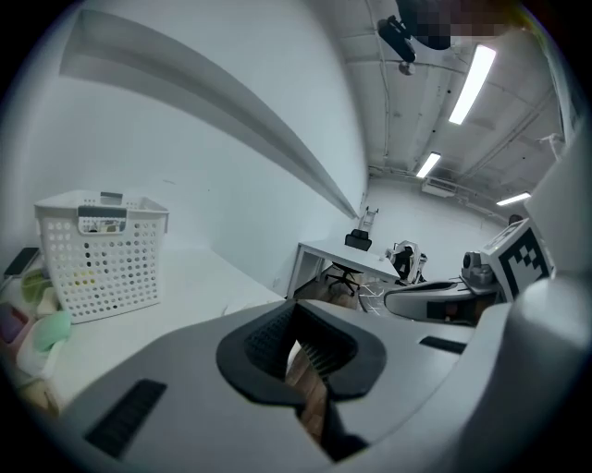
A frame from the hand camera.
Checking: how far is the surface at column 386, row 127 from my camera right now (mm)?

2006 mm

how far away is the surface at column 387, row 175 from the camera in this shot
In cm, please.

395.1 cm

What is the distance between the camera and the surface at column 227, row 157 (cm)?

57.9 cm

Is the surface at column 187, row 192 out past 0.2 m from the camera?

Yes

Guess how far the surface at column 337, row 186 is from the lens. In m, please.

1.582 m

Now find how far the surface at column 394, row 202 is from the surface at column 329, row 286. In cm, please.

378.2 cm

